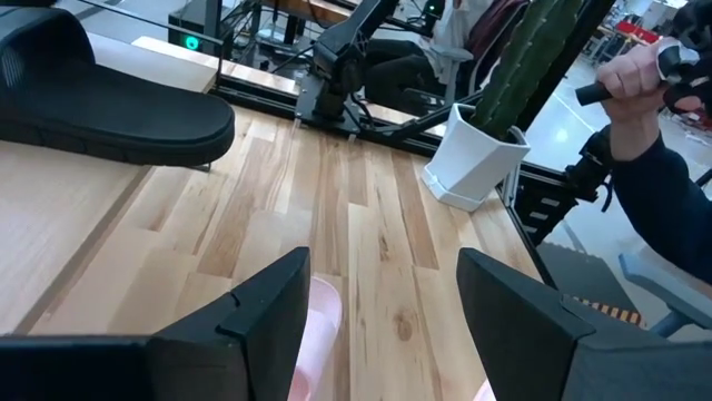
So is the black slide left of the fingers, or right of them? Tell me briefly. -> Going by the photo, left.
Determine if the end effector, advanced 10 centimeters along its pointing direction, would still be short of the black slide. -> yes
